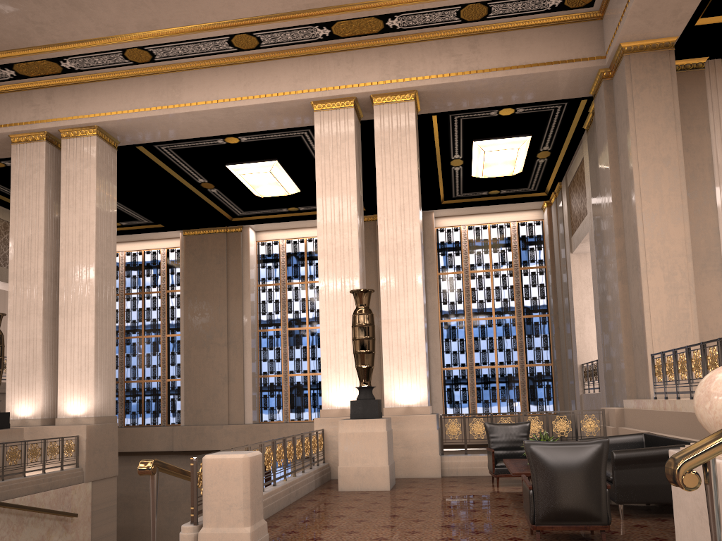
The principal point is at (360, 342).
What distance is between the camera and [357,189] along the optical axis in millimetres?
10469

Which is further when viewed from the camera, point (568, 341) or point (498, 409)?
point (498, 409)

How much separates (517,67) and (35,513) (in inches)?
399

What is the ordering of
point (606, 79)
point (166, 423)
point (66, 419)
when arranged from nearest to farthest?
point (606, 79)
point (66, 419)
point (166, 423)

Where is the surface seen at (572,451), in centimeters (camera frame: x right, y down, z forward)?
(165, 85, 483)

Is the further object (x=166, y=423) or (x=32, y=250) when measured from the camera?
(x=166, y=423)

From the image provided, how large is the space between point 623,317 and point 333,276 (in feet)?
15.2

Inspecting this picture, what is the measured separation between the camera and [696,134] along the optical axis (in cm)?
962

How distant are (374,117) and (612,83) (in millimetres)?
3846

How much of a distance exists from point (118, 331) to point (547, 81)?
14124 mm

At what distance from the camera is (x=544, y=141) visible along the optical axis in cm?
1301

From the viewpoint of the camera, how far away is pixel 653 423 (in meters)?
7.81

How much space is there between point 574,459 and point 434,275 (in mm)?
12417

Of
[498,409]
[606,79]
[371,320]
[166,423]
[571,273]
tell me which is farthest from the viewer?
[166,423]

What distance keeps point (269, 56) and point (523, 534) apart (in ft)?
29.4

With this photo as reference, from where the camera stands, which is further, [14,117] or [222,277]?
[222,277]

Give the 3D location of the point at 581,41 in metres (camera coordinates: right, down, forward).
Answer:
(3.50, -4.77, 9.88)

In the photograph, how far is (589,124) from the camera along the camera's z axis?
1167cm

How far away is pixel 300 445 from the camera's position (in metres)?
8.36

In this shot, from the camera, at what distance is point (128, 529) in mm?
17897

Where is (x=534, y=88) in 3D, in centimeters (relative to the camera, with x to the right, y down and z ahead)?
(291, -427, 1045)

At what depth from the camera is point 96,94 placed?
11193mm

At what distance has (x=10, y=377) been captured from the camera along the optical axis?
11136 millimetres
